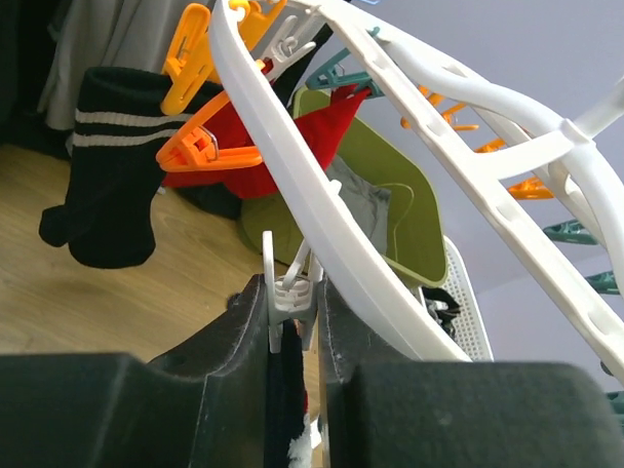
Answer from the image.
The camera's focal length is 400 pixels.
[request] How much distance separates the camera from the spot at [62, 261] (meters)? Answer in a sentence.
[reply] From the lens, the spot at [62, 261] is about 0.46 meters away.
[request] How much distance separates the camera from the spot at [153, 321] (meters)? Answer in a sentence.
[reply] From the lens, the spot at [153, 321] is about 0.50 meters away.
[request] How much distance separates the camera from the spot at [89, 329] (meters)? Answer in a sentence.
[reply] From the lens, the spot at [89, 329] is about 0.45 meters away.
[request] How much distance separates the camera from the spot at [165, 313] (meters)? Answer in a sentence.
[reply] From the lens, the spot at [165, 313] is about 0.52 meters away.
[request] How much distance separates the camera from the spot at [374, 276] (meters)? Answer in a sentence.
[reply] From the lens, the spot at [374, 276] is about 0.11 meters away.
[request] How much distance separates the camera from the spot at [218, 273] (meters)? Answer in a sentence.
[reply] From the lens, the spot at [218, 273] is about 0.60 meters away.
